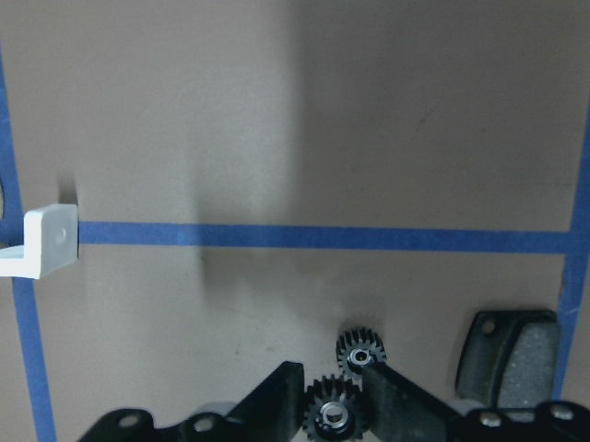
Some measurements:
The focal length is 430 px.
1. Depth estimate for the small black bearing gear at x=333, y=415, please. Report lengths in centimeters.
11.2 centimeters
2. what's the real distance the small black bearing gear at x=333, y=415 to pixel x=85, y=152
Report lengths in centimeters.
14.0 centimeters
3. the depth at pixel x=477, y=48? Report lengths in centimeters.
16.4 centimeters
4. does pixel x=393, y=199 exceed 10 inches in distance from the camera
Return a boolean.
False
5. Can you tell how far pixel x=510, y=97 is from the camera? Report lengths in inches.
6.6 inches
